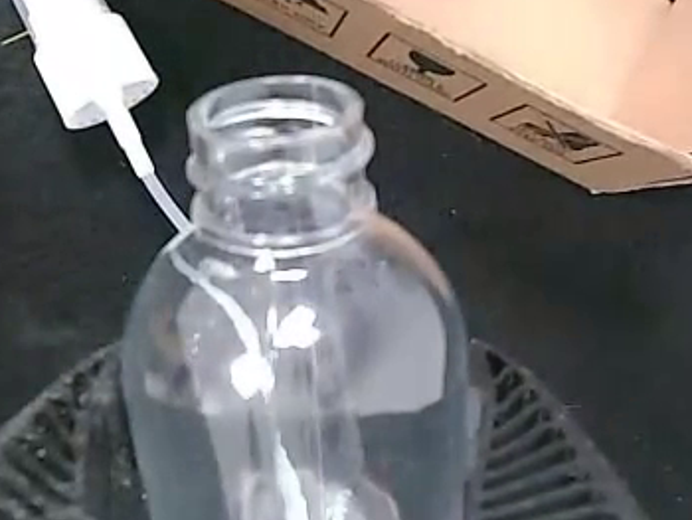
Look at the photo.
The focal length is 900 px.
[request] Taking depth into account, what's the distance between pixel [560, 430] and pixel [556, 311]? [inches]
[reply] It comes to 4.8in.
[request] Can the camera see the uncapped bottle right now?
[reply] yes
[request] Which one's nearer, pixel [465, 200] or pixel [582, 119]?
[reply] Pixel [582, 119] is the nearer one.
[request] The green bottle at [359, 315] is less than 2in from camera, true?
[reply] I don't see a green bottle.
